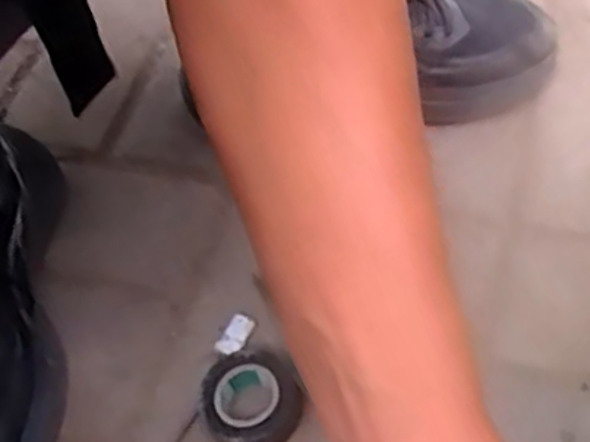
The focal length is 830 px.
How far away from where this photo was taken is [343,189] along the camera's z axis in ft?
0.89

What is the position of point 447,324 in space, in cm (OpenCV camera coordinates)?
(4.8, 3.3, 25.9)

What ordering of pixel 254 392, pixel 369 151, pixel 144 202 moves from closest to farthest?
pixel 369 151 < pixel 254 392 < pixel 144 202

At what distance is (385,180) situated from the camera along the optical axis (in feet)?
0.89

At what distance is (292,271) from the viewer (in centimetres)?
27.3

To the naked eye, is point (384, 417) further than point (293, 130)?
No

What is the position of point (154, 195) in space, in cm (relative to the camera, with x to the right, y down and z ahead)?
(-10.1, -1.9, 62.4)

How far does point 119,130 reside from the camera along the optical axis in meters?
0.67

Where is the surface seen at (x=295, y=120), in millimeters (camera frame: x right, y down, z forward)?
(0, -33, 278)

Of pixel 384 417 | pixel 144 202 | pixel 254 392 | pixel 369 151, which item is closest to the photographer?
pixel 384 417

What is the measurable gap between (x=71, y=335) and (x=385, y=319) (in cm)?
35.7

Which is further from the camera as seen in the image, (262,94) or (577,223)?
(577,223)

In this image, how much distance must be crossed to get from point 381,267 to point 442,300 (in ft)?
0.07

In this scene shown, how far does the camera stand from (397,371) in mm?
249

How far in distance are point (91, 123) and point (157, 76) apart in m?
0.06

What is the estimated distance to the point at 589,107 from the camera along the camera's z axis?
1.995 feet

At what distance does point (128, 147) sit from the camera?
2.160ft

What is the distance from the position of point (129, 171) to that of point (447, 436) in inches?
17.72

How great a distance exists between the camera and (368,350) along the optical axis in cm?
25.4

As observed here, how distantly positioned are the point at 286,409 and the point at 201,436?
0.212 ft

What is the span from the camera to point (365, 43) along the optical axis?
0.28 meters

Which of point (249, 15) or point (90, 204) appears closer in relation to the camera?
point (249, 15)

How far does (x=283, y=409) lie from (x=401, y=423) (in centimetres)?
25.6
